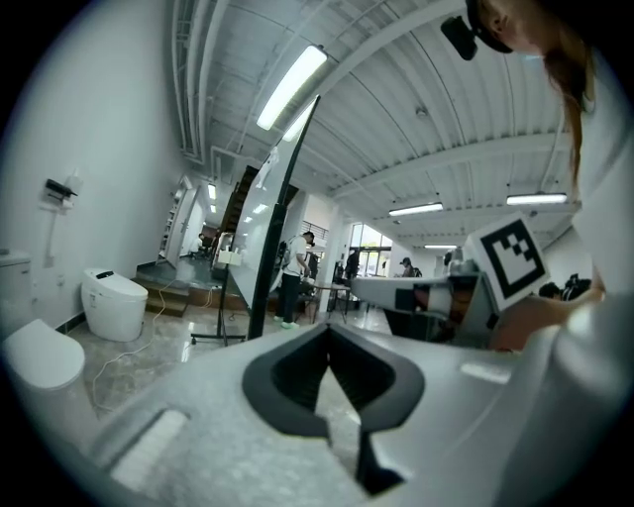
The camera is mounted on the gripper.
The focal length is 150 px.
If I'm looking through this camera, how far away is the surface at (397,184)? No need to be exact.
The surface at (397,184) sits about 2.4 m away.

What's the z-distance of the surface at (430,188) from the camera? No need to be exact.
2.2 m.

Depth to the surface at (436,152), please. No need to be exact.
Depth: 1.5 m.

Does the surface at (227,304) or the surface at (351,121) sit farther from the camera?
The surface at (227,304) is farther.

